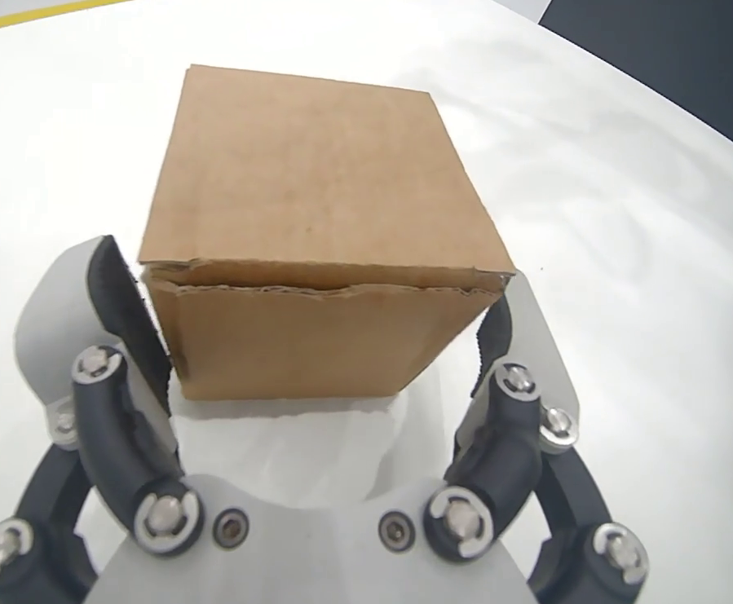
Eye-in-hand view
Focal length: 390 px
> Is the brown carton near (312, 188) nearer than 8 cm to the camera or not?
No
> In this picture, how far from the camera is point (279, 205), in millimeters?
91 mm
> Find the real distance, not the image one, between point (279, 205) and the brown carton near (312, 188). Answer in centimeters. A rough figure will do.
1 cm
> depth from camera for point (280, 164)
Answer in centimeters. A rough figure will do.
10 cm
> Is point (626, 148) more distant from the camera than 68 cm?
No
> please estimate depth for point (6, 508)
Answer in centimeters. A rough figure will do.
11 cm
